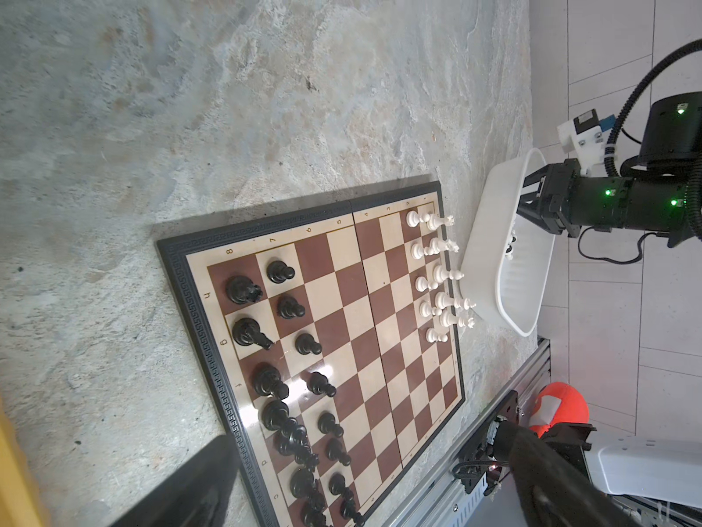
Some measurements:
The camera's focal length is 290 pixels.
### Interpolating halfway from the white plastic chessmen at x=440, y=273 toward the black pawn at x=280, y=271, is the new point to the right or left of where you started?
left

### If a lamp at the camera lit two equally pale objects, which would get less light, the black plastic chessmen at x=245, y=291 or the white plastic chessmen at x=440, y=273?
the white plastic chessmen

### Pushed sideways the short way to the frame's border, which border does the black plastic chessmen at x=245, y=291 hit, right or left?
left

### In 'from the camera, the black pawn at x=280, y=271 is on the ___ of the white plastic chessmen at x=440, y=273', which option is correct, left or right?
left

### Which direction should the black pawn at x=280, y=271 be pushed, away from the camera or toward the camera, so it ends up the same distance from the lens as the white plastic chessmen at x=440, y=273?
away from the camera

